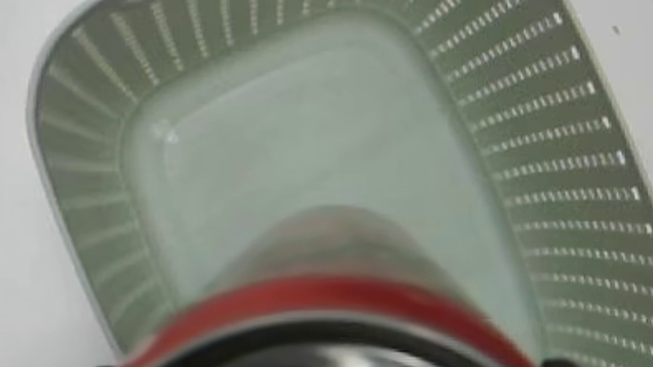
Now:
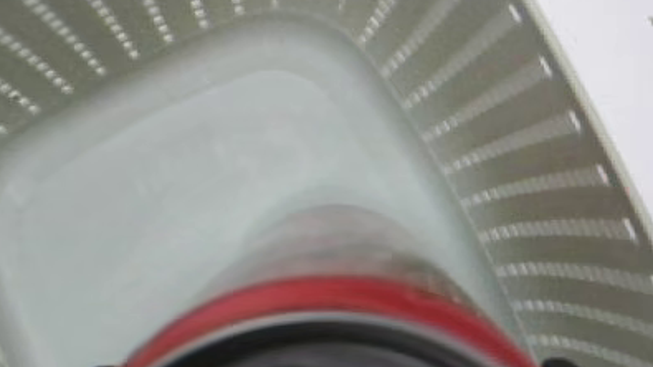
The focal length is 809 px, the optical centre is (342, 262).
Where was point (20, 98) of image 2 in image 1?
[176, 59]
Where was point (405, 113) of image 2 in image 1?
[446, 85]
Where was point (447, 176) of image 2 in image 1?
[476, 138]
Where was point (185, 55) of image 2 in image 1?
[288, 34]
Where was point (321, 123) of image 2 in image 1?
[383, 89]
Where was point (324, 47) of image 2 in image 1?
[388, 34]
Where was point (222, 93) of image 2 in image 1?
[312, 64]
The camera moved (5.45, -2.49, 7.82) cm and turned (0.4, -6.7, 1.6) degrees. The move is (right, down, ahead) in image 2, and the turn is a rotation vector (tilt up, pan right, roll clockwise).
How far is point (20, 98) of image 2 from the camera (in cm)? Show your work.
Same point in image 1: (176, 59)
Lens distortion: small
Corrected for the turn = (176, 59) rotated by (-0.4, 6.7, -1.6) degrees = (268, 72)
Disparity in x = 268 - 20 = 248 px
Pixels from centre = 268 - 342 = -74 px
Depth = (focal length * move right - pixels from centre * move ahead) / disparity = (809 * 5.45 - (-74) * 7.82) / 248 = (4409.05 - (-578.68)) / 248 = 4987.73 / 248 = 20.1 cm
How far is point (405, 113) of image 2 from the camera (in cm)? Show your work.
Same point in image 1: (446, 85)
Lens distortion: small
Corrected for the turn = (446, 85) rotated by (-0.4, 6.7, -1.6) degrees = (539, 83)
Disparity in x = 539 - 405 = 134 px
Pixels from centre = 539 - 342 = 197 px
Depth = (focal length * move right - pixels from centre * move ahead) / disparity = (809 * 5.45 - 197 * 7.82) / 134 = (4409.05 - 1540.54) / 134 = 2868.51 / 134 = 21.4 cm
